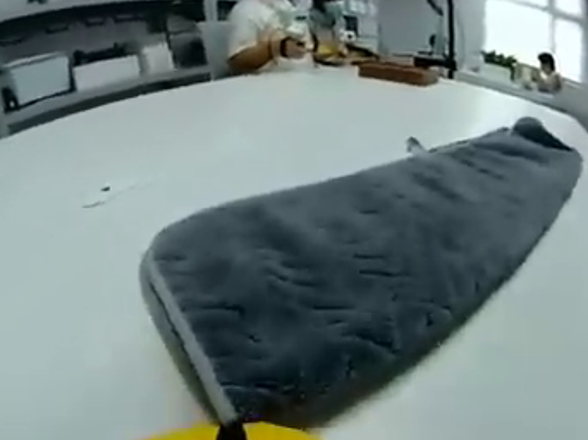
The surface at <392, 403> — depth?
Approximately 0.13 m.
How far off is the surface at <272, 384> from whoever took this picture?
The camera is 0.12 m from the surface at <272, 384>.
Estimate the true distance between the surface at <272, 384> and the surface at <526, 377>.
Roughly 0.13 m.
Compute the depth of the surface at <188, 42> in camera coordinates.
Looks like 2.74 m.
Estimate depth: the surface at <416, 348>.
Around 0.15 m.
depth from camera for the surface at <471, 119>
Somewhere near 0.73 m.
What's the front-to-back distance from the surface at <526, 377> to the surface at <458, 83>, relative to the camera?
I'd say 1.49 m.
